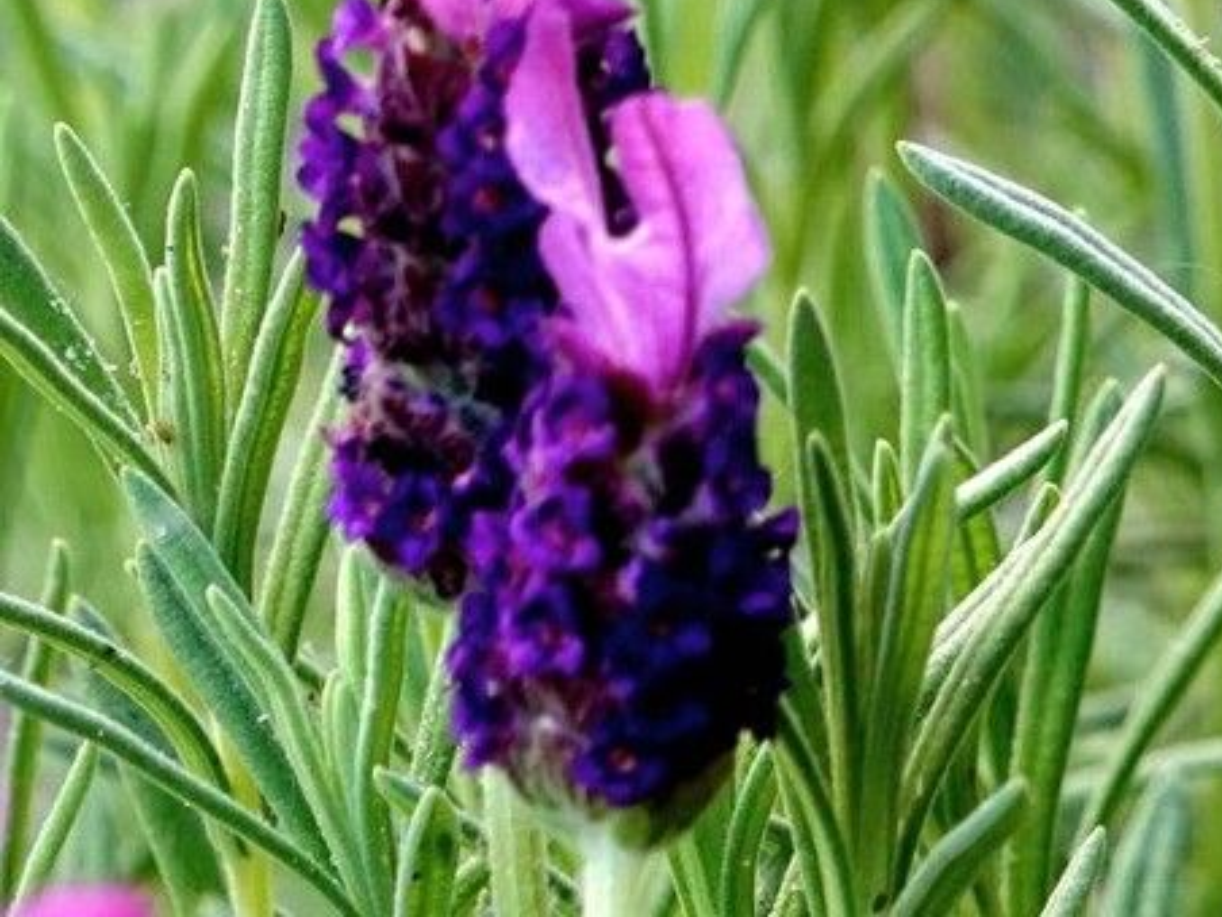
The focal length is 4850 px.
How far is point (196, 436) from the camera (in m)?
0.271
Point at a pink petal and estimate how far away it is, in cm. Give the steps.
Position in the image: (663, 242)
Edge pixels: (628, 374), (698, 101)
Size in the image = √((698 - 628)² + (374 - 101)²) = 282 px
True size ≈ 1.3 cm
Depth = focal length × true size / size in the image = 4850 × 1.3 / 282 = 22.4 cm
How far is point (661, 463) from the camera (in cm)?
22.9
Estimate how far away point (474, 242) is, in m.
0.234
